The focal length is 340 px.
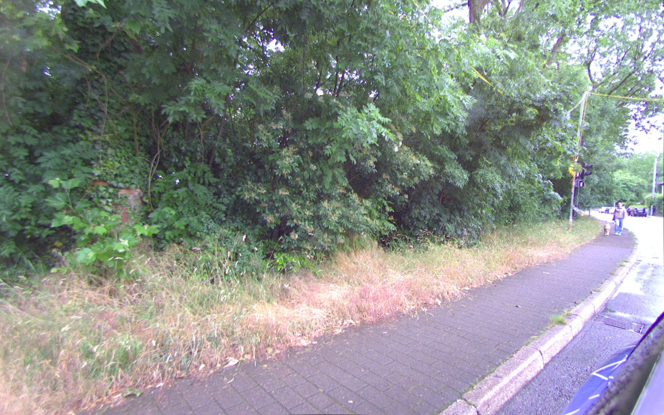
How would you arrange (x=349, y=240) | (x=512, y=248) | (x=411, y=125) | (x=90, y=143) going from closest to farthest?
(x=90, y=143) < (x=411, y=125) < (x=349, y=240) < (x=512, y=248)

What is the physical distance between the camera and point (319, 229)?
4.98 meters

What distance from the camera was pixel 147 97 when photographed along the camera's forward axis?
375cm

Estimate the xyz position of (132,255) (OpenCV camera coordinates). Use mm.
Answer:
(-2072, 534, 3651)

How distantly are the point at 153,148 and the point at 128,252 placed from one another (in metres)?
1.57

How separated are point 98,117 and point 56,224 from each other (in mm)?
1281

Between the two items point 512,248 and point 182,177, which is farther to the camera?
point 512,248

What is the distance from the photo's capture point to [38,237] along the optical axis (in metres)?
4.03

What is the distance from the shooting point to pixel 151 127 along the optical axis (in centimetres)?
451

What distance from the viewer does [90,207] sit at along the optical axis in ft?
12.5

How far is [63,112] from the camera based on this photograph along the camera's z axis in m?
3.81

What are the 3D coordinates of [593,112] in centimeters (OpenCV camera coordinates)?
(1164, -383, 1505)

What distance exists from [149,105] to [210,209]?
1405mm

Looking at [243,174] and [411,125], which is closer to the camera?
[243,174]

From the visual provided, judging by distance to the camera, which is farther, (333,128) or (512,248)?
(512,248)

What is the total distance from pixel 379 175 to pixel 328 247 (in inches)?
68.3

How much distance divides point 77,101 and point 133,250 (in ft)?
5.72

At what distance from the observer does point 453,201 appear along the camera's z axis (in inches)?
363

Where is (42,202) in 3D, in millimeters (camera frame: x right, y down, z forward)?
(-2815, -13, 3386)

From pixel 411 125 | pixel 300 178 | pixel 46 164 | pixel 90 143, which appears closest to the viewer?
pixel 46 164

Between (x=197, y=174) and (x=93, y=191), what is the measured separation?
1.18 meters

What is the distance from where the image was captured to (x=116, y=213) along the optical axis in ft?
12.8

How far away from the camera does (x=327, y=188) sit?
5.04m
